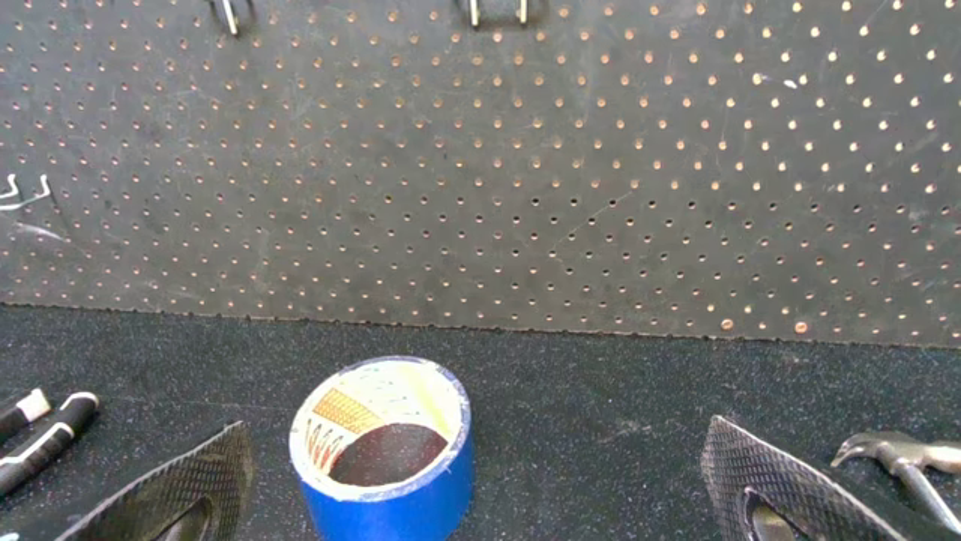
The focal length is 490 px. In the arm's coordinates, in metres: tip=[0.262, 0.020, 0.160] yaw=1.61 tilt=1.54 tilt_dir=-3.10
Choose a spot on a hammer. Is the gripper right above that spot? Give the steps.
Hammer: at (906, 456)
Spot straight below the gripper: below the image
Gap right in the image ≈ 0.219 m
Gap up in the image ≈ 0.108 m
Image right, in the arm's axes = (cos(yaw), sin(yaw)) = (cos(1.61), sin(1.61)) = (-0.039, 0.999)
Image up, in the arm's axes = (-sin(yaw), cos(yaw)) = (-0.999, -0.039)
Move = gap right * image right + gap up * image up = 0.219 * (-0.039, 0.999) + 0.108 * (-0.999, -0.039) = (-0.116, 0.215) m
Target = tip + move = (0.262, 0.020) + (-0.116, 0.215) = (0.146, 0.235) m
Length of the move = sqrt((-0.116)^2 + 0.215^2) = 0.244 m
Lined up (within 0.02 m)? 0.244 >= 0.02, so no
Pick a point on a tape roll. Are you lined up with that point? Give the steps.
Tape roll: at (382, 448)
Spot straight below the gripper: below the image
Gap right in the image ≈ -0.062 m
Gap up in the image ≈ 0.126 m
Image right, in the arm's axes = (cos(yaw), sin(yaw)) = (cos(1.61), sin(1.61)) = (-0.039, 0.999)
Image up, in the arm's axes = (-sin(yaw), cos(yaw)) = (-0.999, -0.039)
Move = gap right * image right + gap up * image up = -0.062 * (-0.039, 0.999) + 0.126 * (-0.999, -0.039) = (-0.123, -0.067) m
Target = tip + move = (0.262, 0.020) + (-0.123, -0.067) = (0.139, -0.047) m
Length of the move = sqrt((-0.123)^2 + (-0.067)^2) = 0.140 m
Lined up (within 0.02 m)? 0.140 >= 0.02, so no
